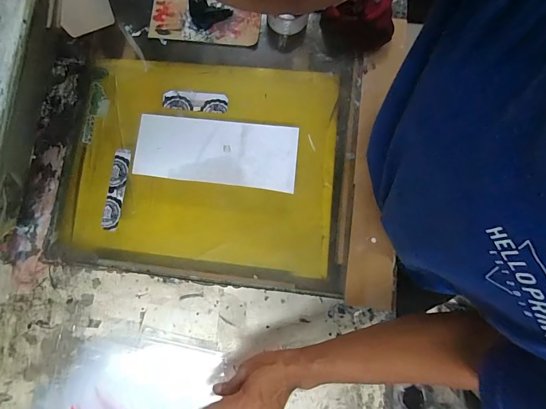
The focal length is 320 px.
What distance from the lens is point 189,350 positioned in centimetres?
53.6

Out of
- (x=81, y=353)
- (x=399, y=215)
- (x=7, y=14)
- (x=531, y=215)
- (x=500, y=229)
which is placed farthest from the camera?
(x=81, y=353)

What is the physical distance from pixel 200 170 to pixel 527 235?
1.509ft

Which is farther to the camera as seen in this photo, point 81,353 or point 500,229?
point 81,353

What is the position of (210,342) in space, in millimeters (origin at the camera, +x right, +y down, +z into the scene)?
(-106, 229, 539)

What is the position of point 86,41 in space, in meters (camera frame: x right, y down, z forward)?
(-0.380, -0.333, 0.583)

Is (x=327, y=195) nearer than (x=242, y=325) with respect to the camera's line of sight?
No

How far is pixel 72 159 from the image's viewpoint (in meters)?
0.56

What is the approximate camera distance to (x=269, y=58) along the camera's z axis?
603 millimetres

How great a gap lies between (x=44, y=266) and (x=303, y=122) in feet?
1.79

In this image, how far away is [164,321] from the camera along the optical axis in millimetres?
537

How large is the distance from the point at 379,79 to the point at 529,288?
456 mm

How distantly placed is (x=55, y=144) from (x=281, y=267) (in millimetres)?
482

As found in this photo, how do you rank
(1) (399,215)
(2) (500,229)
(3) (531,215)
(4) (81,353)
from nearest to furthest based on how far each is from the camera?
(3) (531,215) → (2) (500,229) → (1) (399,215) → (4) (81,353)

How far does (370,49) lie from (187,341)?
61.0cm

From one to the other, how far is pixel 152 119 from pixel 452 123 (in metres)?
0.48

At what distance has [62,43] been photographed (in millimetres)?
557

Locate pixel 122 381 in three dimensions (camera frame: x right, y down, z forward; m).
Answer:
(-0.251, 0.291, 0.523)

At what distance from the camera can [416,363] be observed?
0.41 meters

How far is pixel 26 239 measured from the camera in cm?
53.0

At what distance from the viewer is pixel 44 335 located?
52.0 centimetres

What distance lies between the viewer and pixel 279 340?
0.55 metres

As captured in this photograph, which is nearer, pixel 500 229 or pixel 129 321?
pixel 500 229
